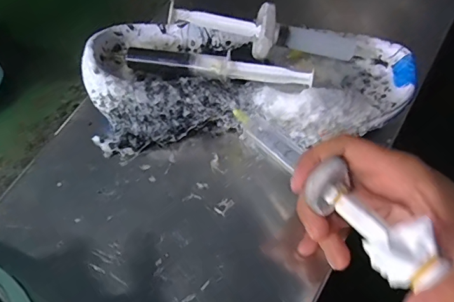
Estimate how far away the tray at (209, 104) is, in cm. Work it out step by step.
Endpoints: (86, 91), (416, 79)
True span ≈ 25.4 cm
Span in pixels = √((416 - 86)² + (91 - 79)²) = 330 px
Focal length ≈ 420 px
Depth = focal length · true span / span in pixels = 420 · 25.4 / 330 = 32.3 cm
